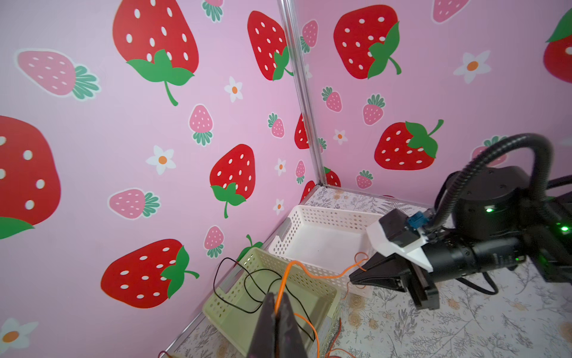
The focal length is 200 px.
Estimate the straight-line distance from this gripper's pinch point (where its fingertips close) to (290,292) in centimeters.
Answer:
51.9

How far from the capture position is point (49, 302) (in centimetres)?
38.3

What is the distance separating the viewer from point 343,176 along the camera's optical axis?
886 millimetres

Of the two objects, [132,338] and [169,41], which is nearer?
[169,41]

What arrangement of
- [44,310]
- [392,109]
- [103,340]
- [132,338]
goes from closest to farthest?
[44,310], [103,340], [132,338], [392,109]

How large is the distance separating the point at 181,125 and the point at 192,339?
53.2cm

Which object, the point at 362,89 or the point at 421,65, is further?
the point at 362,89

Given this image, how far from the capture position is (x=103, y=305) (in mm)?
445

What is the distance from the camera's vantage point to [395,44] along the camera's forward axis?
20.61 inches

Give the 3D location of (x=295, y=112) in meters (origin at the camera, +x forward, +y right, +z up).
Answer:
(0.788, 0.071, 0.275)

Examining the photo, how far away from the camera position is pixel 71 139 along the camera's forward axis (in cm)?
37.0

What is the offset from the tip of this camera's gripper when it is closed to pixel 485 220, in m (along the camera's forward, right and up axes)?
(0.123, 0.227, 0.018)

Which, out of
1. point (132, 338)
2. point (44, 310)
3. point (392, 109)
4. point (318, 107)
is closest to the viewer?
point (44, 310)

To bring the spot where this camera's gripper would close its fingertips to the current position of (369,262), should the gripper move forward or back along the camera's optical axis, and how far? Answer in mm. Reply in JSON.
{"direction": "forward", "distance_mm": 210}

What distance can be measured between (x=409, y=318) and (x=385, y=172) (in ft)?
1.499

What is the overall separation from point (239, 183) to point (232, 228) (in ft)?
0.457

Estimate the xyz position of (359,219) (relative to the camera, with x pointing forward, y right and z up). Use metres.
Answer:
(0.617, 0.253, -0.093)

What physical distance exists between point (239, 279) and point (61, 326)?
0.375 metres

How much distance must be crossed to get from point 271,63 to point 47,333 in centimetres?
82.4

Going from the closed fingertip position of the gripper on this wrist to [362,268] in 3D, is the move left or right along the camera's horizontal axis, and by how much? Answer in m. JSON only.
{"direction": "right", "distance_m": 0.131}

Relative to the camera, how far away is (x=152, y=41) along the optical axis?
1.414 feet

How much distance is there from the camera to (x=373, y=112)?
0.653m

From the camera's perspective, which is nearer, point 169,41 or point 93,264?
point 93,264

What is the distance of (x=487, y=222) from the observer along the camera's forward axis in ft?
0.715

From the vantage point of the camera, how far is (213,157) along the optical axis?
57.7 cm

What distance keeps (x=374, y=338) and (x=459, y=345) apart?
0.487 feet

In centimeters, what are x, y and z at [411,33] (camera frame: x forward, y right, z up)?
(49.3, 33.1, 35.4)
